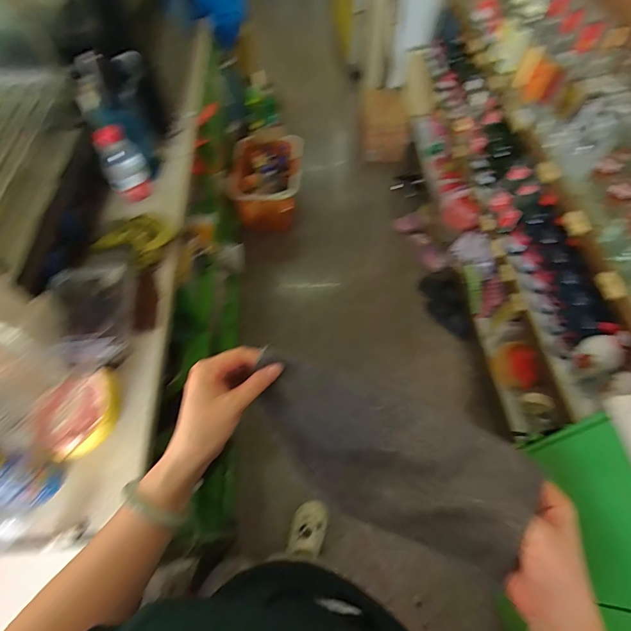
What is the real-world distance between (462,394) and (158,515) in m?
1.37

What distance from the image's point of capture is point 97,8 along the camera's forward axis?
74.9 centimetres

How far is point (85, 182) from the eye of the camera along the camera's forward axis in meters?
0.79

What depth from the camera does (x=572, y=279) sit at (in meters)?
1.03

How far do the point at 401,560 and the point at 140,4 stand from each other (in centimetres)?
171.5

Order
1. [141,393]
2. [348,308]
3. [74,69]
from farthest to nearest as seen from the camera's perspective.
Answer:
[348,308] → [74,69] → [141,393]

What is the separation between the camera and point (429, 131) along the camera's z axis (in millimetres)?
1982

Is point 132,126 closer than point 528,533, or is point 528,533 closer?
point 528,533

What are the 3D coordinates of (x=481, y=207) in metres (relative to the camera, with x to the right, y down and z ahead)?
(0.604, -0.394, 1.397)

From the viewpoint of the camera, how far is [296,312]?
1.62 m

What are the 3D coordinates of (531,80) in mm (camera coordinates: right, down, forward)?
(620, -675, 1102)

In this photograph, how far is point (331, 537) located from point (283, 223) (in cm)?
139.0

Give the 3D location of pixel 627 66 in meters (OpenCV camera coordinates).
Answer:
(0.663, -0.529, 0.814)

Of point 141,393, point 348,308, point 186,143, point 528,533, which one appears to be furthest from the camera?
point 348,308

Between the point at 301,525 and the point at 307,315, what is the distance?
0.79m

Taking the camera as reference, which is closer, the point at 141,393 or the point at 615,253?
the point at 141,393

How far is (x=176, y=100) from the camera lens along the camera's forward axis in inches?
42.81

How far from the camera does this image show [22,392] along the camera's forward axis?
59.6 centimetres

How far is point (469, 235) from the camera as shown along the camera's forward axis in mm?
1515

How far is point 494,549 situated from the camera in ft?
1.01

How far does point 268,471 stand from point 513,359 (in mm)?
960

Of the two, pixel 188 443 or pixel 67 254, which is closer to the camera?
pixel 188 443

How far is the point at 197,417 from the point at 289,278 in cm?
159.5
